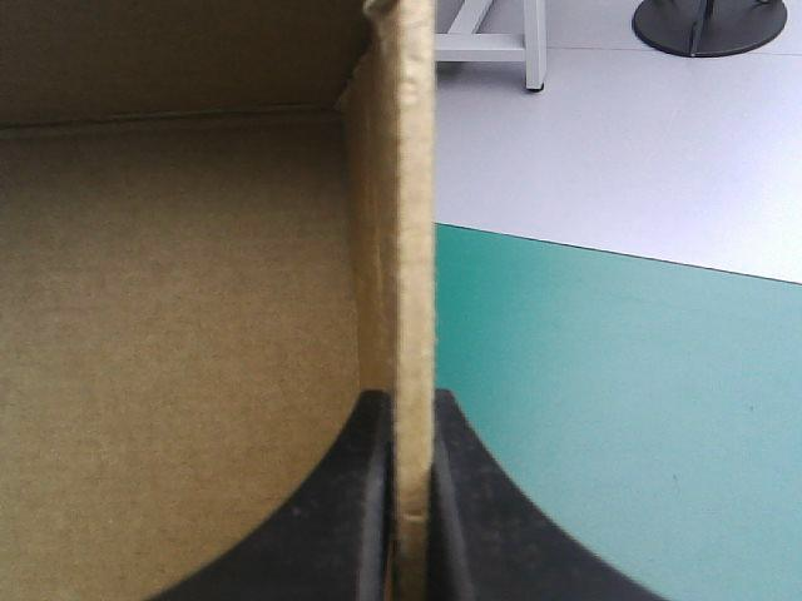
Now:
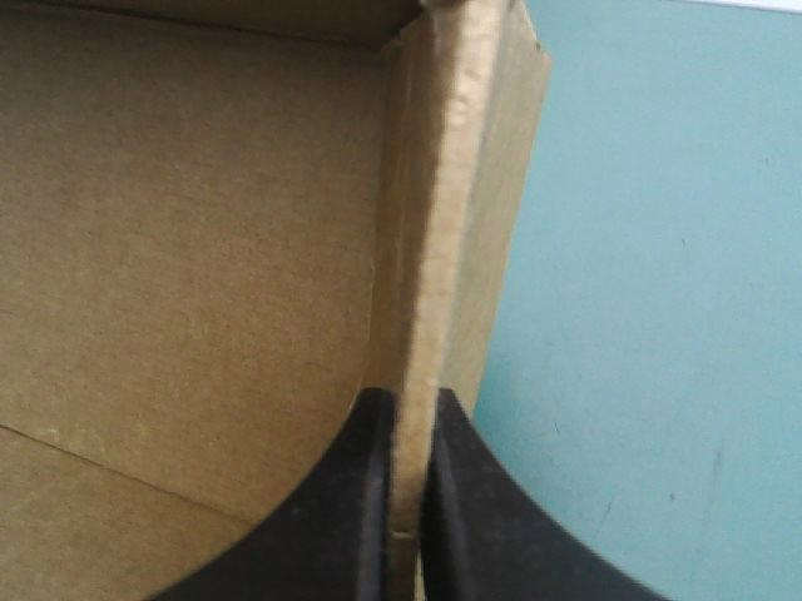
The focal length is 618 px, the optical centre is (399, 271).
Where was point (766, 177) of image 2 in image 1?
[732, 410]
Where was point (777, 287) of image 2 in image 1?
[742, 511]
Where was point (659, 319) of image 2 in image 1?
[634, 533]
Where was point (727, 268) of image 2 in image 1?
[697, 490]
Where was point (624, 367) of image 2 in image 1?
hidden
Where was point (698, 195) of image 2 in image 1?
[672, 422]
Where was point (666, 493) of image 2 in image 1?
out of view
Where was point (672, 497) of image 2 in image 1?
out of view
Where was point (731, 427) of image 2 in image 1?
out of view
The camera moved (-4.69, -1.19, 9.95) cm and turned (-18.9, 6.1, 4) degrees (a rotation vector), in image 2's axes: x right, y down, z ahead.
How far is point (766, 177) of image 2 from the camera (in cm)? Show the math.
Match in image 1: (732, 410)
Lens distortion: small
With the camera's turn undone = (732, 410) rotated by (18.9, -6.1, -4) degrees = (649, 182)
Disparity in x = 649 - 766 = -117 px
Pixels from centre = 649 - 399 = 250 px
Depth = (focal length * move right - pixels from centre * move ahead) / disparity = (618 * (-4.69) - 250 * 9.95) / (-117) = (-2898.42 - 2487.5) / (-117) = -5385.92 / (-117) = 46.0 cm
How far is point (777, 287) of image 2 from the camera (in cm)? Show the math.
Match in image 1: (742, 511)
Lens distortion: small
With the camera's turn undone = (742, 511) rotated by (18.9, -6.1, -4) degrees = (650, 271)
Disparity in x = 650 - 777 = -127 px
Pixels from centre = 650 - 399 = 251 px
Depth = (focal length * move right - pixels from centre * move ahead) / disparity = (618 * (-4.69) - 251 * 9.95) / (-127) = (-2898.42 - 2497.45) / (-127) = -5395.87 / (-127) = 42.5 cm
